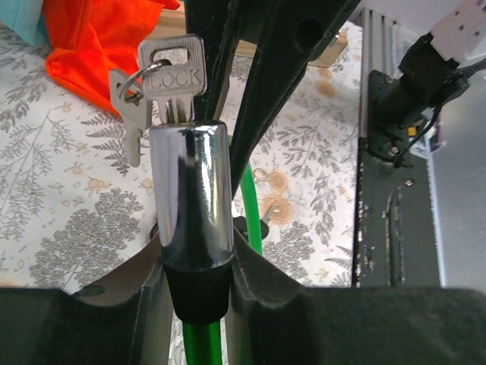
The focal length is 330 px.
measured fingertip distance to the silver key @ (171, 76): 8 cm
